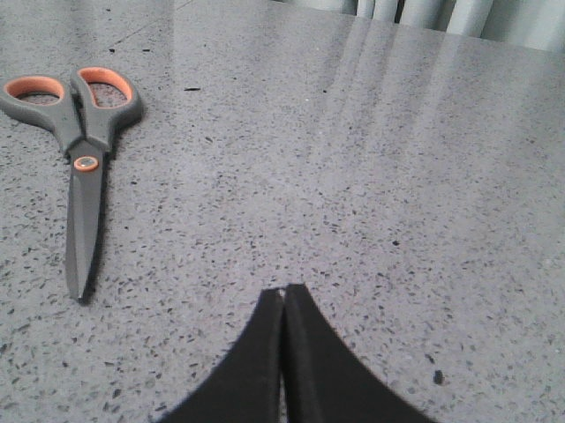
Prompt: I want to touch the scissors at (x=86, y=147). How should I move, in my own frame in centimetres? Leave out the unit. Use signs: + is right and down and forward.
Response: [-10.2, -1.8, 12.5]

